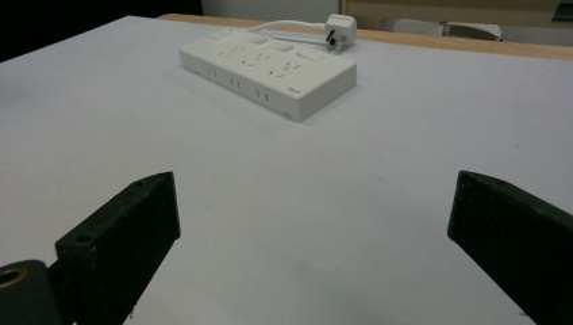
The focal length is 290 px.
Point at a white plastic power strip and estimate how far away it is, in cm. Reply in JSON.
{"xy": [287, 76], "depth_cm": 28.0}
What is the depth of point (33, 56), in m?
0.491
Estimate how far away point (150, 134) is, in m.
0.274
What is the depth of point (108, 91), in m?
0.357
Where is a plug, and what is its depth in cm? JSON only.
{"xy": [341, 23], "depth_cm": 35.2}
